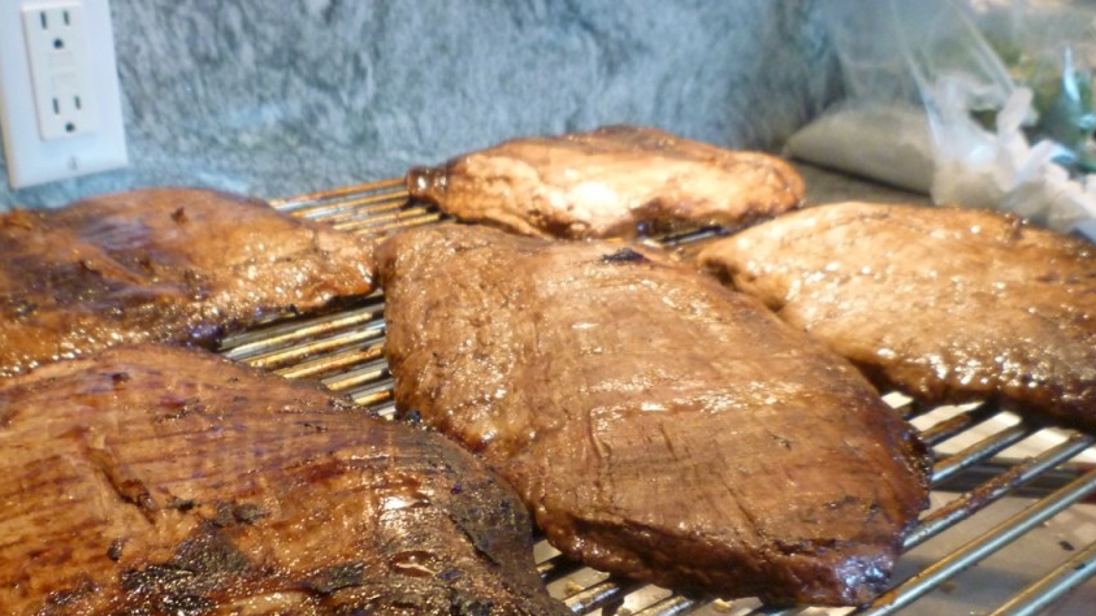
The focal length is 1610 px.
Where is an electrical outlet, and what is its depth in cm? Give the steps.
Pixel: (60, 69)
Edge pixels: (51, 7), (69, 135)
Apparent size = √((69 − 51)² + (135 − 7)²) = 129 px
Real size ≈ 6.3 cm
Distance = focal length × real size / apparent size = 1610 × 6.3 / 129 = 78.6 cm
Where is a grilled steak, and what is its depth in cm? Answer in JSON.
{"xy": [195, 597], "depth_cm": 54.0}
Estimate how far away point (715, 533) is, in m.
0.590
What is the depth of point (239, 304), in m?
0.739
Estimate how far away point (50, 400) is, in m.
0.630
